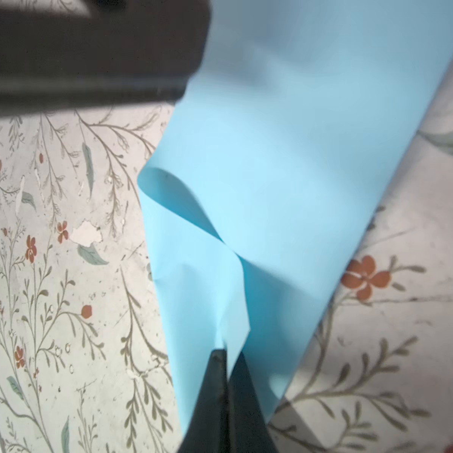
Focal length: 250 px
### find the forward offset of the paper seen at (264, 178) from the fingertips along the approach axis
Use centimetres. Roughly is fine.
3 centimetres

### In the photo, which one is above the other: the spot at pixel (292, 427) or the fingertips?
the fingertips

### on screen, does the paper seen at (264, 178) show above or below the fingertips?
above

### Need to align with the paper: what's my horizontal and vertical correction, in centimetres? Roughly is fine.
right by 1 centimetre, up by 6 centimetres

